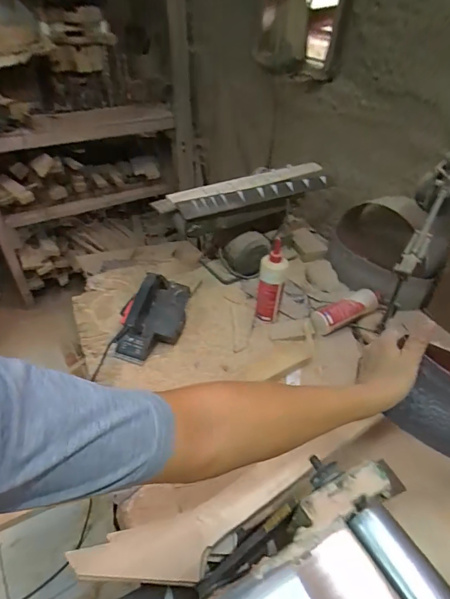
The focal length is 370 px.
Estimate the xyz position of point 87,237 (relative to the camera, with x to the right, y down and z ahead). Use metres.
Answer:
(-0.726, -0.328, 1.939)

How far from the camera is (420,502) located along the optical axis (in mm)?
616

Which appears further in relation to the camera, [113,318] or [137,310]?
[113,318]

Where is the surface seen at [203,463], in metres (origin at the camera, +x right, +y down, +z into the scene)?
(-0.019, 0.143, 0.320)

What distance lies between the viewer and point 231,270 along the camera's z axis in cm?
111.8

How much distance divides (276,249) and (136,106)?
3.689ft

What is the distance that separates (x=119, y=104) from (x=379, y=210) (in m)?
1.145

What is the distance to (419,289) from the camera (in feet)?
3.372

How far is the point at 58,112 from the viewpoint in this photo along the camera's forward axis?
145.1 centimetres

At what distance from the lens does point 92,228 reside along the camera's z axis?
200.2 cm

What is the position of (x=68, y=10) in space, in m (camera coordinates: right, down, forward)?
(-0.535, -0.990, 1.257)

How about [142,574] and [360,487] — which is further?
[142,574]

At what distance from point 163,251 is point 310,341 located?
102.0 centimetres

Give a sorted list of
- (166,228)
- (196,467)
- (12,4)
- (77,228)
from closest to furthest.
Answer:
(196,467) → (12,4) → (77,228) → (166,228)

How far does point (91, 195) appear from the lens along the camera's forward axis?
173.6 centimetres

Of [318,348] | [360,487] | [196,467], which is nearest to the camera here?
[196,467]

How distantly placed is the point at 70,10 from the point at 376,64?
103.1 cm

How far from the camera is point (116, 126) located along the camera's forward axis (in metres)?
1.613

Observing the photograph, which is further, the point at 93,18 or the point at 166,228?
the point at 166,228

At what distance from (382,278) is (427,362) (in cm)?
62.1

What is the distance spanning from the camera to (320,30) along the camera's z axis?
1321mm

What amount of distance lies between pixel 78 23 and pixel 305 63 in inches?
30.65

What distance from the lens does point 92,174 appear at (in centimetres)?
178.0
